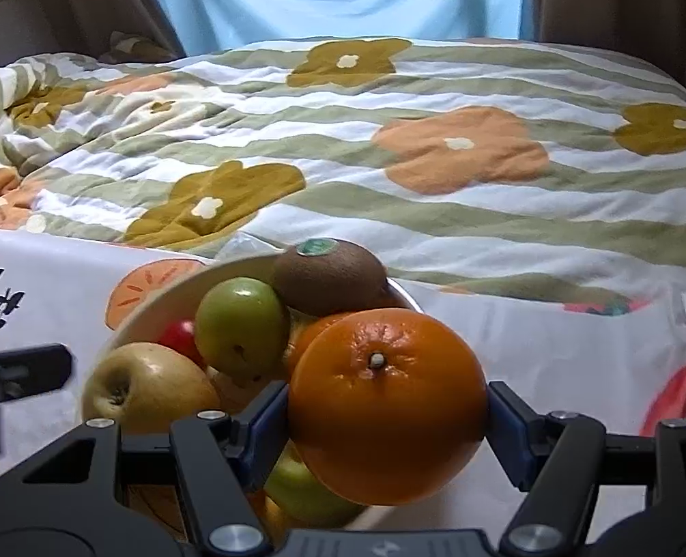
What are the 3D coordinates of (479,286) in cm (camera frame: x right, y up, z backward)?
(15.3, -0.9, -55.8)

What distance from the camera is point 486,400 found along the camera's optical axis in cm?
12.2

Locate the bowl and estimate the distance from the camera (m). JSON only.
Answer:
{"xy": [138, 322], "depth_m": 0.297}

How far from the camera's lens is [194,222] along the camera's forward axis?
0.762 meters

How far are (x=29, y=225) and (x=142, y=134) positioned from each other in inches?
12.79

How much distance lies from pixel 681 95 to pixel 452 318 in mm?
946

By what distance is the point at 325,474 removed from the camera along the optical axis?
0.403 ft

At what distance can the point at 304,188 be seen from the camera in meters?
0.748

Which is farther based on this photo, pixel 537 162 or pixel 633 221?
pixel 537 162

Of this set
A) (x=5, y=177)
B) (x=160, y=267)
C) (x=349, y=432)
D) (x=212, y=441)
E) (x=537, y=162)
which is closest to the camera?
(x=212, y=441)

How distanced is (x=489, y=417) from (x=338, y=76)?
1060mm

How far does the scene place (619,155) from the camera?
0.699 meters

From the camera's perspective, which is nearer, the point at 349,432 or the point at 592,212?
the point at 349,432

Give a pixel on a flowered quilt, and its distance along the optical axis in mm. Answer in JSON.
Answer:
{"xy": [446, 179], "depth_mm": 724}

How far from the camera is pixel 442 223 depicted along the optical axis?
658 millimetres

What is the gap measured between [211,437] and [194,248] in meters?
0.611

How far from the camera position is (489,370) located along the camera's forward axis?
270 mm

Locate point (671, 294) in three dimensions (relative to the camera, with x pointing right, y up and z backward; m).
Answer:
(0.184, -0.010, -0.244)

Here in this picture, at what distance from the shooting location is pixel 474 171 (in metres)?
0.728
